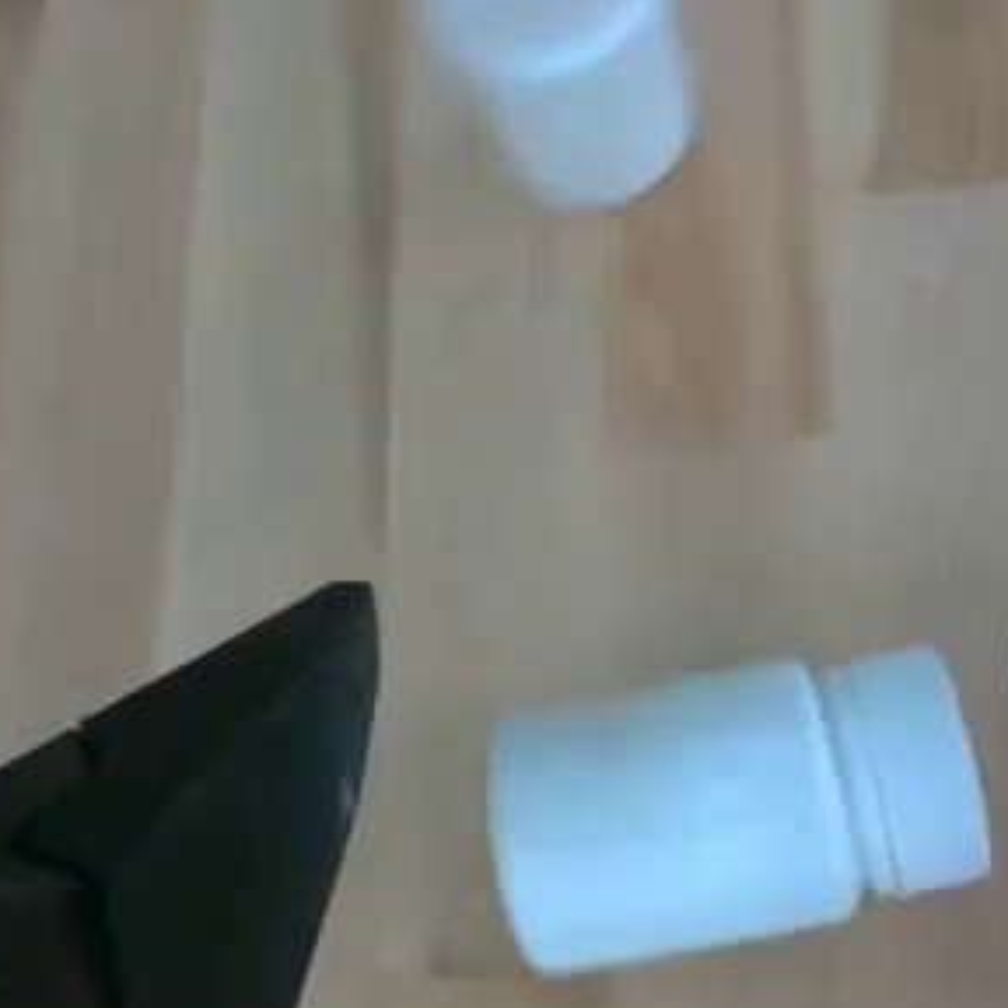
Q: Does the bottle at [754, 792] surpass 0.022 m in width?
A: yes
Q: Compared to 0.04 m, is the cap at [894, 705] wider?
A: no
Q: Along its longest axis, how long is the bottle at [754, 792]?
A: approx. 0.070 m
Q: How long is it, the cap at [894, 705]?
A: approx. 0.034 m
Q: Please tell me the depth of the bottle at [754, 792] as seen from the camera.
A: approx. 0.162 m
